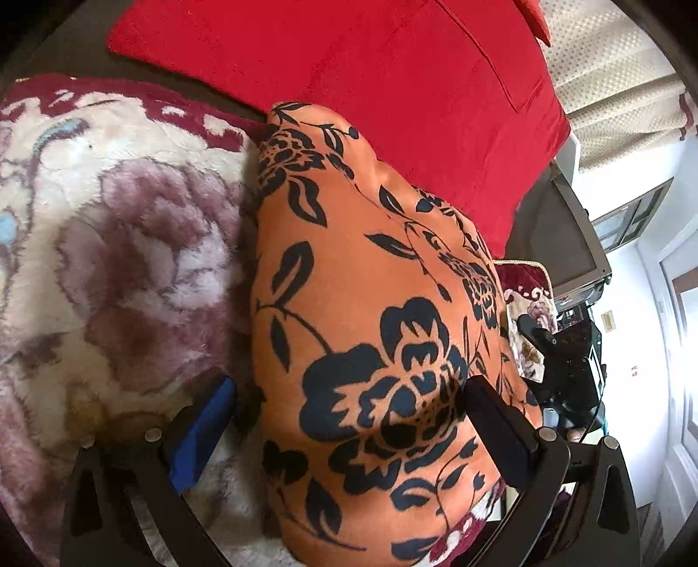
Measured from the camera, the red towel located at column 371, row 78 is 10 inches away.
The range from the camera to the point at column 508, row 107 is 15 inches.
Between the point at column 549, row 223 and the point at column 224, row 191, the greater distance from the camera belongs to the point at column 549, row 223.
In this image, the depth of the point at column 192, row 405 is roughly 3 inches.
